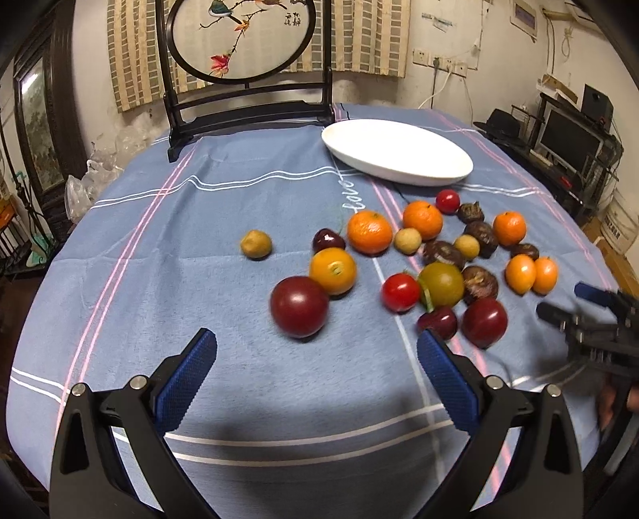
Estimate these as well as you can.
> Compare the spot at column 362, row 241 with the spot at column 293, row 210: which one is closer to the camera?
The spot at column 362, row 241
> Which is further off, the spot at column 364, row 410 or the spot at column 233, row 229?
The spot at column 233, row 229
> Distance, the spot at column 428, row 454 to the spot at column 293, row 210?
26.0 cm
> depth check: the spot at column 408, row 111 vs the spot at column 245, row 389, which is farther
The spot at column 408, row 111
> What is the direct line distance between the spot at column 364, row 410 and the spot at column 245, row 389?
7.8 cm
